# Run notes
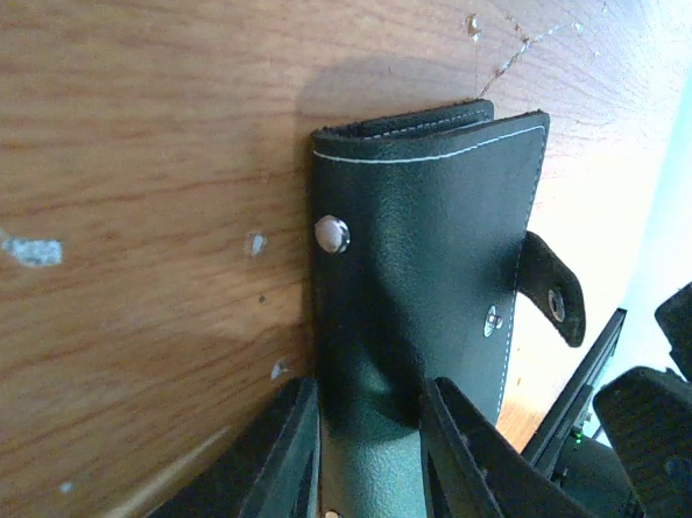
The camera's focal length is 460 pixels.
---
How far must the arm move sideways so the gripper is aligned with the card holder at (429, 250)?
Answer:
1 cm to the right
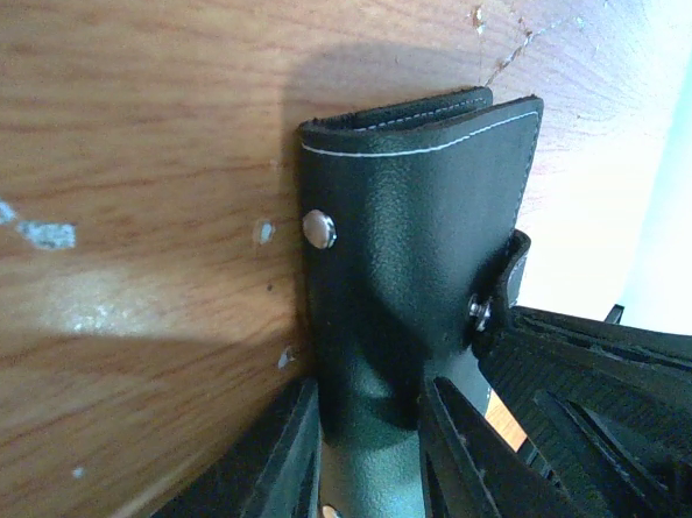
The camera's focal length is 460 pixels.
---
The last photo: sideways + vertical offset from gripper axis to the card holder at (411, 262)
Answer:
1 cm to the right, 3 cm up
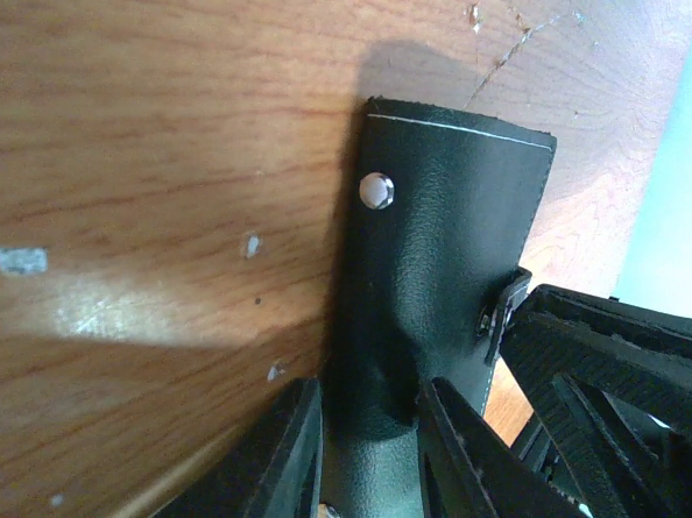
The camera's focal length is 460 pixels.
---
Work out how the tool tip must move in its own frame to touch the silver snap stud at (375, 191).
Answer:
0 cm to the right, 5 cm up, 1 cm forward
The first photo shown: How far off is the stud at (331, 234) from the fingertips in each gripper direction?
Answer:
1 cm to the left, 4 cm up, 0 cm back
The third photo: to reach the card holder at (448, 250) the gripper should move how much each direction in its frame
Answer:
2 cm to the right, 3 cm up, 1 cm forward
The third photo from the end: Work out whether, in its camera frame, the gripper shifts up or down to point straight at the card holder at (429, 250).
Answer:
up
